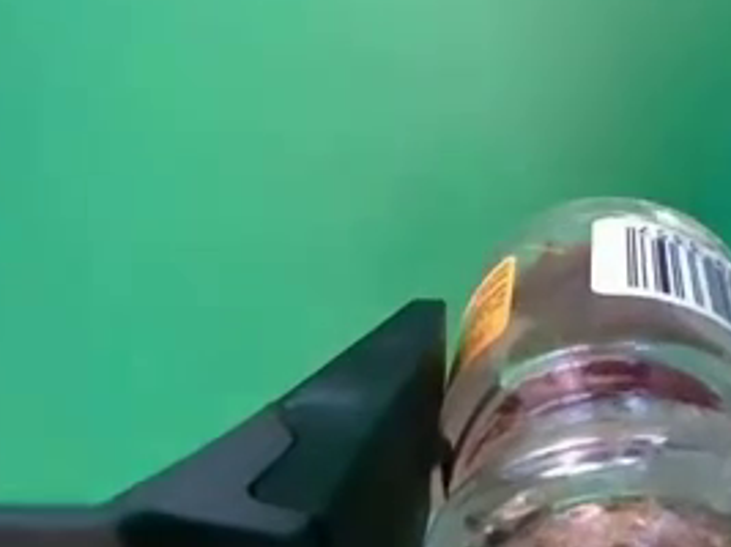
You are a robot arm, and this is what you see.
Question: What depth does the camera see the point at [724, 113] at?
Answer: 13.7 cm from the camera.

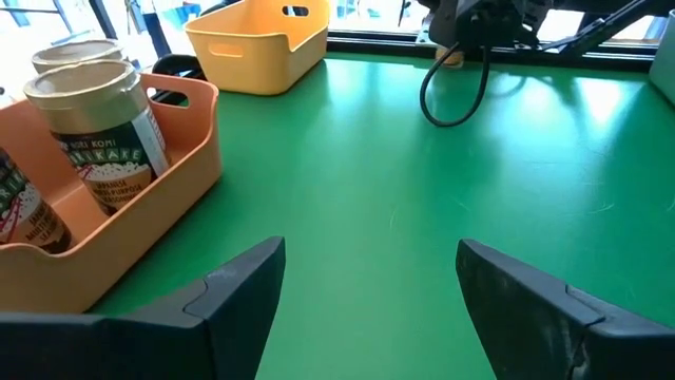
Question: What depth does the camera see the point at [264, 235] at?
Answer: 25.6 cm from the camera.

